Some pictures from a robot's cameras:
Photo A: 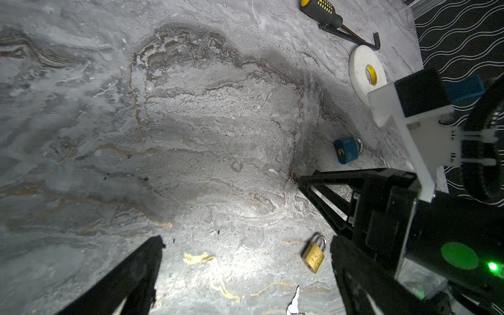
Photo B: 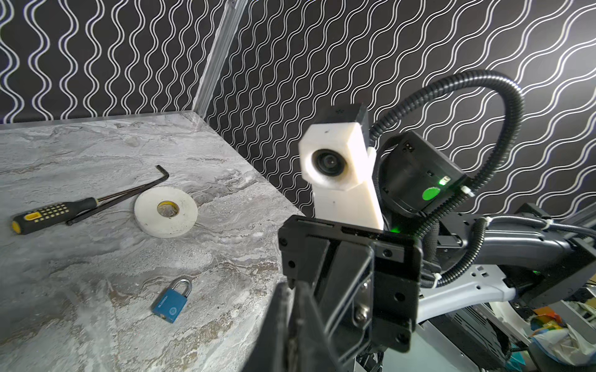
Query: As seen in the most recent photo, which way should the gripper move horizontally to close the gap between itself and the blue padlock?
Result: left
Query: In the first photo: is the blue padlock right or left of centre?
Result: right
